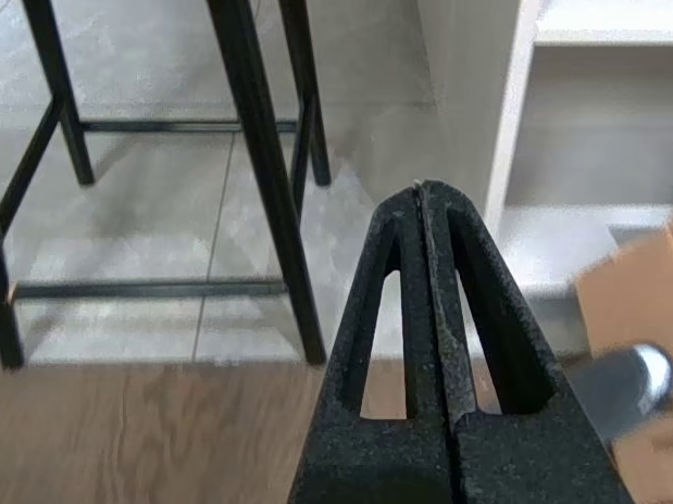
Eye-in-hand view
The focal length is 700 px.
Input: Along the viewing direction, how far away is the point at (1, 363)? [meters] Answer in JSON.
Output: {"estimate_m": 0.936}
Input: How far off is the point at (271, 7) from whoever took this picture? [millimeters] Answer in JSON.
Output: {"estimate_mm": 1684}
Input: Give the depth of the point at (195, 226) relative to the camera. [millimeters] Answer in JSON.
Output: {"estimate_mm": 1140}
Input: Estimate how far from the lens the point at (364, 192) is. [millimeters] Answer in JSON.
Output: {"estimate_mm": 1194}
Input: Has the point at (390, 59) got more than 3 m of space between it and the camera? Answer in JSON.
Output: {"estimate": false}
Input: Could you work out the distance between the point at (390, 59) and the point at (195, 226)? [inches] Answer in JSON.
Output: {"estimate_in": 24.8}
